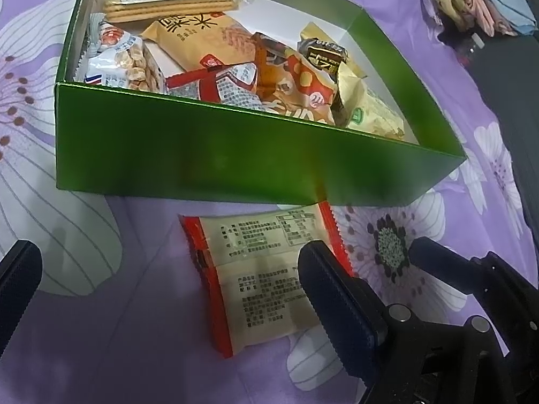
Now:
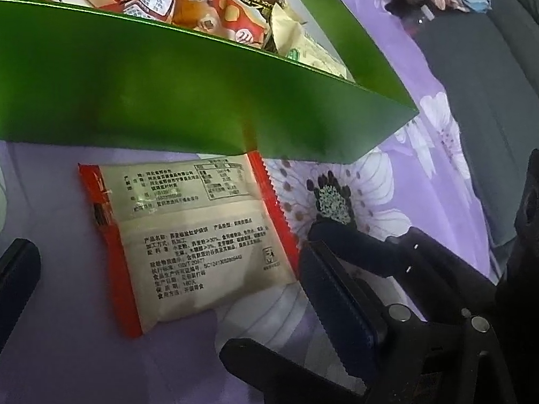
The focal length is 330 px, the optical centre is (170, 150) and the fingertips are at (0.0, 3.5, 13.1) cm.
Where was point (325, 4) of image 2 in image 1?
[383, 52]
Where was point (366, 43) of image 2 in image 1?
[420, 92]
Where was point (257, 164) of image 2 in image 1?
[326, 212]
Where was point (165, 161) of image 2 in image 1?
[252, 213]
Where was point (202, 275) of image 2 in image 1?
[282, 308]
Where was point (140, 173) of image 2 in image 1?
[234, 224]
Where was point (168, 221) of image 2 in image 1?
[256, 264]
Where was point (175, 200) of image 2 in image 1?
[262, 247]
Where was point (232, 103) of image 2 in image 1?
[305, 164]
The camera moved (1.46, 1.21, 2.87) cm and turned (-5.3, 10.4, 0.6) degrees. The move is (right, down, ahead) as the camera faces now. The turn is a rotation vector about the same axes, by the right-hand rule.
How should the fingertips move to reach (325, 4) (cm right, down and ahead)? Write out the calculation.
Match in image 1: (383, 52)
Lens distortion: too large to triangulate
Estimated depth ≈ 25.2 cm
Right of the camera ≈ 13.9 cm
Down from the camera ≈ -13.1 cm
From the fingertips = (right, down, depth) - fingertips = (13.9, -13.1, 25.2) - (0.0, 3.5, 13.1) = (13.9, -16.6, 12.1) cm
Between the fingers? no
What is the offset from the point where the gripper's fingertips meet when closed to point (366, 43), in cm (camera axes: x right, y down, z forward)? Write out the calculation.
Match in image 1: (420, 92)
Lens distortion: too large to triangulate
Estimated depth ≈ 21.5 cm
Right of the camera ≈ 15.3 cm
Down from the camera ≈ -8.4 cm
From the fingertips = (right, down, depth) - fingertips = (15.3, -8.4, 21.5) - (0.0, 3.5, 13.1) = (15.3, -11.9, 8.4) cm
Between the fingers? no
